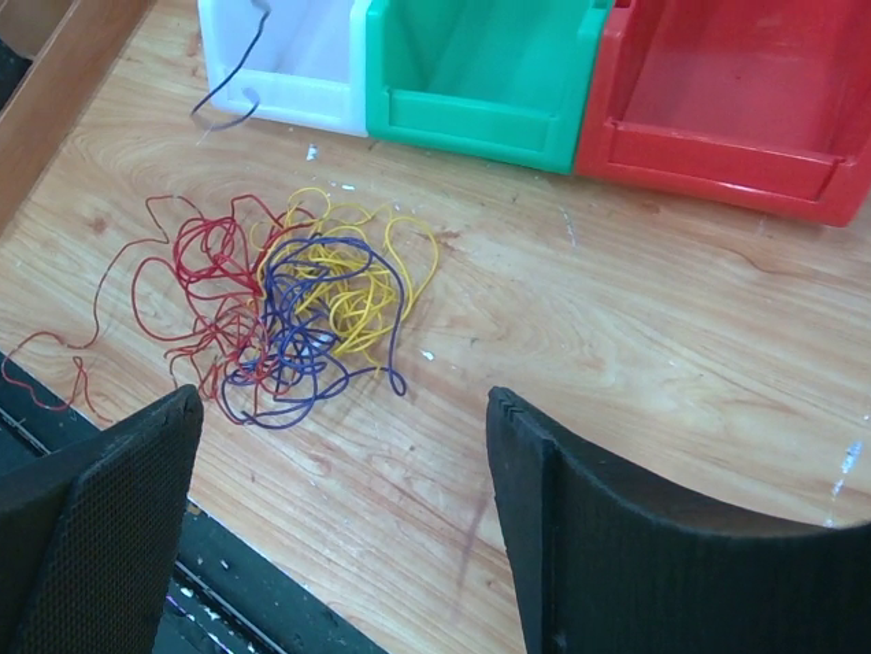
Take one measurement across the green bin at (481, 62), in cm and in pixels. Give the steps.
Actual span ≈ 11.9 cm
Edge pixels: (367, 86), (588, 86)
Apparent span = 588 - 367 = 221 px
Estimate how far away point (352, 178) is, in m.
0.377
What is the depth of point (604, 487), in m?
0.084
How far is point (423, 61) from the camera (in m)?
0.361
